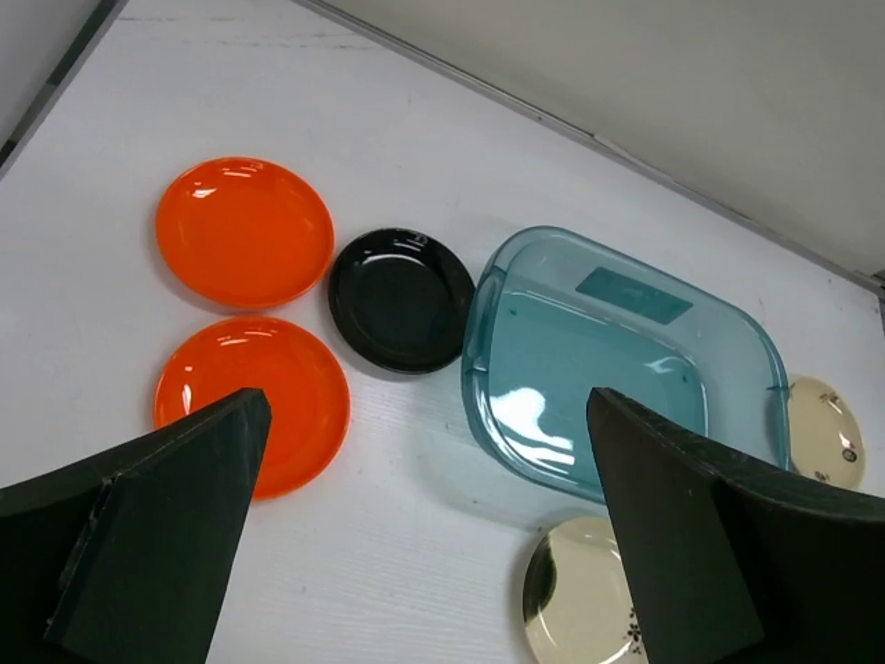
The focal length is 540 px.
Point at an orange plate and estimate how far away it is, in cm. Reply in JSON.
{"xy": [246, 352], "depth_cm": 45.6}
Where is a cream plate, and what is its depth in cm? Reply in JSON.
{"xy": [578, 614], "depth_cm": 49.7}
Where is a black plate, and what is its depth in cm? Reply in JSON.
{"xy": [401, 291], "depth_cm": 52.8}
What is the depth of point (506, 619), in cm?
47.1
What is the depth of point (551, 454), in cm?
53.9
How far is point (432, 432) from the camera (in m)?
0.501
